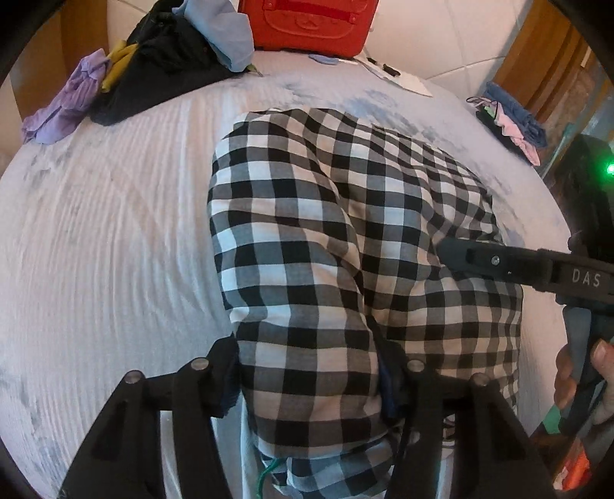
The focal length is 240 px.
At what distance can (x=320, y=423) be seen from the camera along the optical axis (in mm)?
75

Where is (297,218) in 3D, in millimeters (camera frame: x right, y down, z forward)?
(-4, -18, 110)

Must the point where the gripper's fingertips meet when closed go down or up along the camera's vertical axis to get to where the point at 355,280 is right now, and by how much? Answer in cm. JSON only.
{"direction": "up", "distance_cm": 2.4}

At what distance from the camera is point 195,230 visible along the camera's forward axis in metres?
0.137

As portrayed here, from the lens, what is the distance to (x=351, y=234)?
0.382 ft

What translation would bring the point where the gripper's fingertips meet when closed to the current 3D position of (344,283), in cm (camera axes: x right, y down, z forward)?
(1.7, -2.3, -2.9)

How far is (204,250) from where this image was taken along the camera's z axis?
13.3cm

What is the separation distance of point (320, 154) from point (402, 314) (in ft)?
0.359

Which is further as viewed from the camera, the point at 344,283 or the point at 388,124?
the point at 388,124

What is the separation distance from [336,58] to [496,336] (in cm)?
56.8

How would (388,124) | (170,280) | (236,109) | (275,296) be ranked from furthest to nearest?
(388,124)
(236,109)
(170,280)
(275,296)

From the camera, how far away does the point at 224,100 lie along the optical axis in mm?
219

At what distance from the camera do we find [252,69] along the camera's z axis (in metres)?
0.273

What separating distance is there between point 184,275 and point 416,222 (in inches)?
5.56

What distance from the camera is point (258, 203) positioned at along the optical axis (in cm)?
11.2

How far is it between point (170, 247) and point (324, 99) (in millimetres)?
254

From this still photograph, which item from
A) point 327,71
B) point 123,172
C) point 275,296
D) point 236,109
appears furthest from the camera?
point 327,71

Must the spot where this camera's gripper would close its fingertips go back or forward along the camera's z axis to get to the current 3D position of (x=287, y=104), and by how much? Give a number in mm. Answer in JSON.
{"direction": "forward", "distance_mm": 99}

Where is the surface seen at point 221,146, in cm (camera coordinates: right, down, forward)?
(-5.2, -6.8, 12.6)

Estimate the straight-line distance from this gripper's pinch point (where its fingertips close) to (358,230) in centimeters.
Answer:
5.9

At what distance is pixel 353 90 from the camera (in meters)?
0.291

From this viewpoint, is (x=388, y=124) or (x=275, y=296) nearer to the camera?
(x=275, y=296)

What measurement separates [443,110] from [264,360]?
54.6cm

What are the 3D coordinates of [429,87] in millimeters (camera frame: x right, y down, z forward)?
(343, -472, 458)

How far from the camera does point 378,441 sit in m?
0.082

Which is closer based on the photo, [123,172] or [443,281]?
[443,281]

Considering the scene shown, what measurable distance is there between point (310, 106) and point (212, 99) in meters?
0.118
